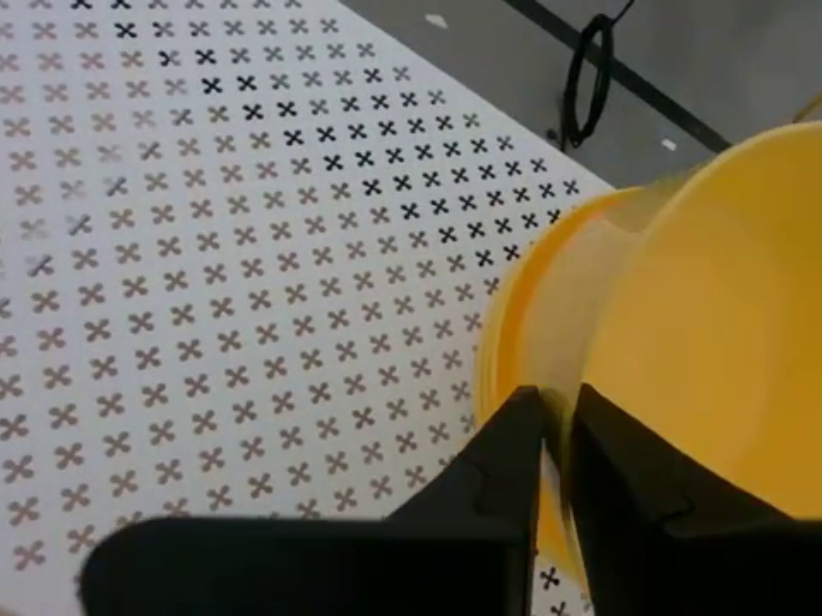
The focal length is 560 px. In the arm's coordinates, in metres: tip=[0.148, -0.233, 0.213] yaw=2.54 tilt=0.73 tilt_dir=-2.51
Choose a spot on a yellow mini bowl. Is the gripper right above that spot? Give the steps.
Yellow mini bowl: pixel (766, 325)
Going straight down, the gripper lands at: (453, 441)
Offset right in the picture ≈ 0.078 m
Offset up in the picture ≈ 0.029 m
Picture right, in the arm's axes = (cos(yaw), sin(yaw)) = (cos(2.54), sin(2.54)) = (-0.824, 0.566)
Picture up, in the arm's axes = (-sin(yaw), cos(yaw)) = (-0.566, -0.824)
Move = offset right * picture right + offset up * picture up = 0.078 * (-0.824, 0.566) + 0.029 * (-0.566, -0.824) = (-0.081, 0.020) m
New position = tip + move = (0.148, -0.233) + (-0.081, 0.020) = (0.067, -0.213) m
Length of the move = sqrt((-0.081)^2 + 0.020^2) = 0.083 m
Lined up (within 0.02 m)? 0.083 >= 0.02, so no
